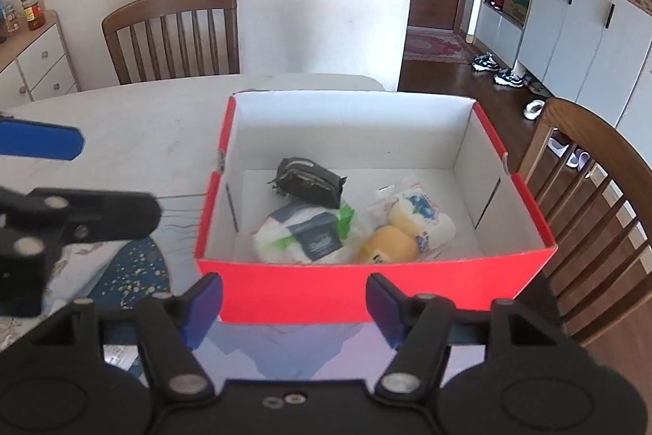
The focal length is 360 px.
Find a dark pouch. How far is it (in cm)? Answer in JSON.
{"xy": [309, 186], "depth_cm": 33.8}
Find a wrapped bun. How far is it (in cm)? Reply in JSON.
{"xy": [420, 215], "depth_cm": 32.9}
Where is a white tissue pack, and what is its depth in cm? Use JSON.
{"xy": [304, 237], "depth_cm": 32.0}
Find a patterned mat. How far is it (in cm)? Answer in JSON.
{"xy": [134, 271], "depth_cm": 34.3}
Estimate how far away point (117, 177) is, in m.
0.440
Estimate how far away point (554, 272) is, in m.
0.637
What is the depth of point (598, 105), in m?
1.348
